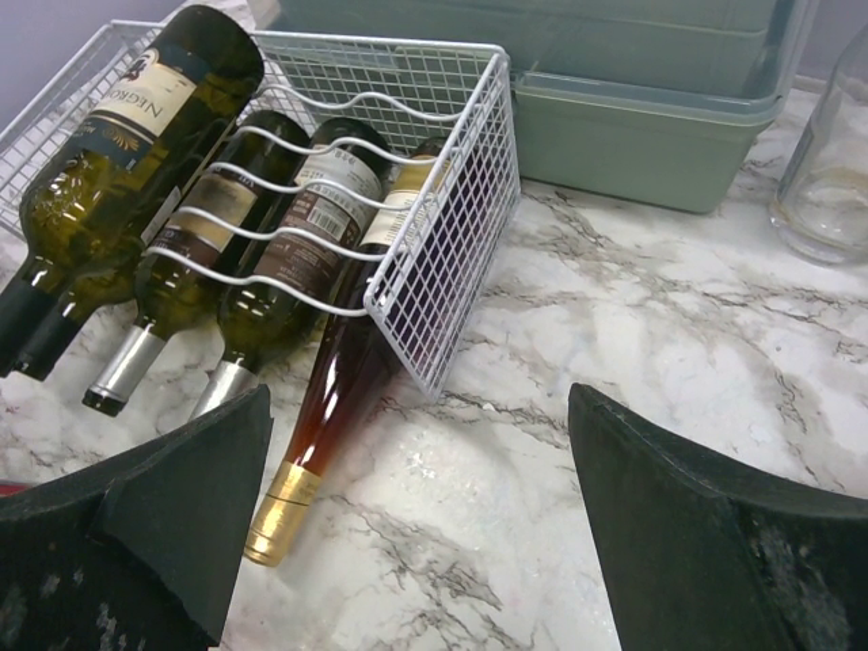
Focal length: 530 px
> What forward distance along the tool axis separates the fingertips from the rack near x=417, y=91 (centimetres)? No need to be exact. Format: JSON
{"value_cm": 31}
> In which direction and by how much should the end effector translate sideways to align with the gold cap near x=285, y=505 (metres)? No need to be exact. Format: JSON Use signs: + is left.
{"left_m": 0.09}
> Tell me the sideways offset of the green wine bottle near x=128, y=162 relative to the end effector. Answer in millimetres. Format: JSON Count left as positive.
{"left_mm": 193}
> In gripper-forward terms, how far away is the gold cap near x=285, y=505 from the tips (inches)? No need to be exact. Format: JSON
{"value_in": 2}
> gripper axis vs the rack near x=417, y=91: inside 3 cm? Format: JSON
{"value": false}
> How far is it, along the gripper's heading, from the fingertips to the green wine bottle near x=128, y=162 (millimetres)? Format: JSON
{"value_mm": 222}
